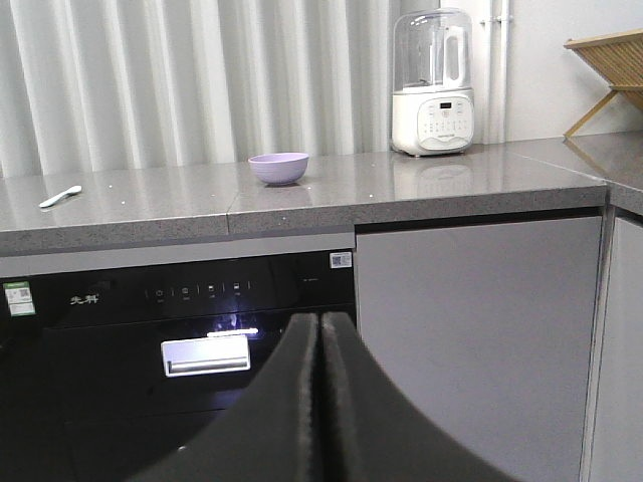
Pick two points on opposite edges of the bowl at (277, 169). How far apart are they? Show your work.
Real span ≈ 11.6 cm
Edge pixels: (251, 169), (305, 169)
Apparent span = 305 - 251 = 54 px
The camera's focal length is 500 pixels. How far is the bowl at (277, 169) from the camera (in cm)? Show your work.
Depth = focal length · real span / apparent span = 500 · 11.6 / 54 = 107.4 cm
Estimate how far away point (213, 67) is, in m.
1.411
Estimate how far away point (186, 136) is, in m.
1.467
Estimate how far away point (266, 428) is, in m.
0.071
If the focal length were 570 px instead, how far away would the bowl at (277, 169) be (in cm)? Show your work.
Depth = focal length · real span / apparent span = 570 · 11.6 / 54 = 122.4 cm
